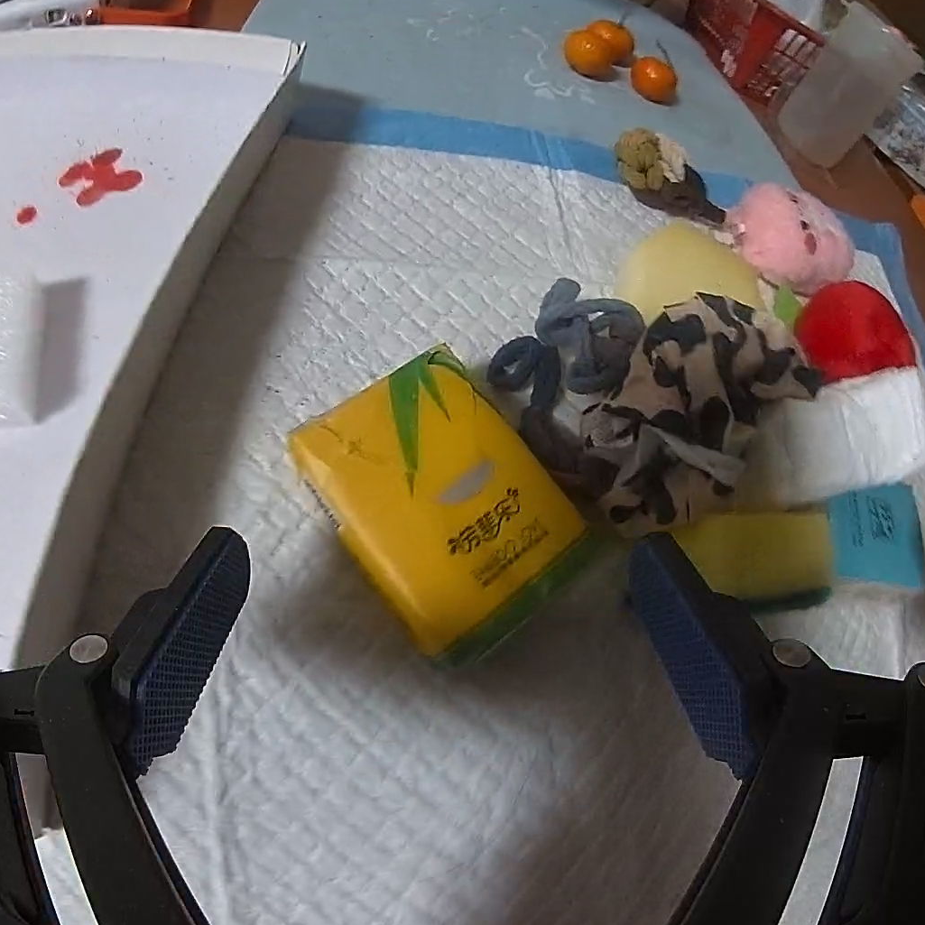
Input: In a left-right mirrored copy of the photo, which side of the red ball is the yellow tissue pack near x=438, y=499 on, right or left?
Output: right
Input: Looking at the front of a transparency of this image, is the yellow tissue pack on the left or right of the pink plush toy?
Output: left
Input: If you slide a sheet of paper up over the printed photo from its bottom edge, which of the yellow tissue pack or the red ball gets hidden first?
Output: the yellow tissue pack
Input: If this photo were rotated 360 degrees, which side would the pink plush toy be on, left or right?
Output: right
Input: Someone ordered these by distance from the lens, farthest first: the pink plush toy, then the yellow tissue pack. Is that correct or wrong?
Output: correct
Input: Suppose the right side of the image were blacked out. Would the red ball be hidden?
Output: yes
